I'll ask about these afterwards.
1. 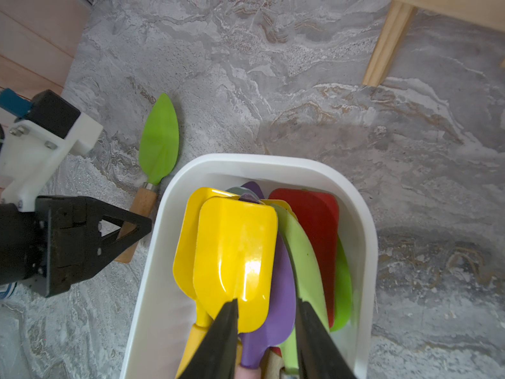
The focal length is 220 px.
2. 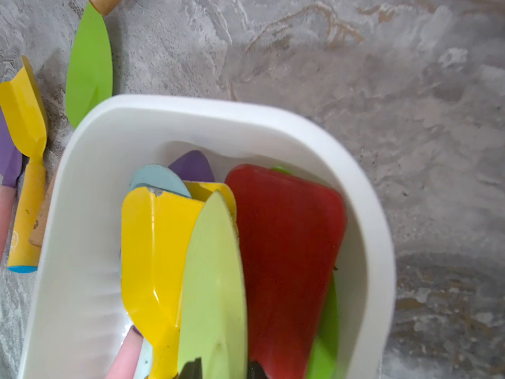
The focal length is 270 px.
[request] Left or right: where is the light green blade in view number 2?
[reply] Left.
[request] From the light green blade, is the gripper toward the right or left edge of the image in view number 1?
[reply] Right.
